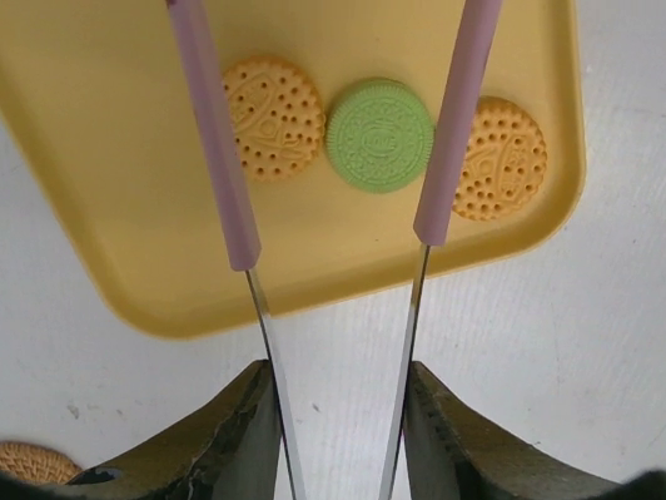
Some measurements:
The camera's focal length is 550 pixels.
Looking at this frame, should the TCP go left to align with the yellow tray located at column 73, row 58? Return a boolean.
true
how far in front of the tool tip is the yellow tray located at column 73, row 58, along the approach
Around 5.1 in forward.
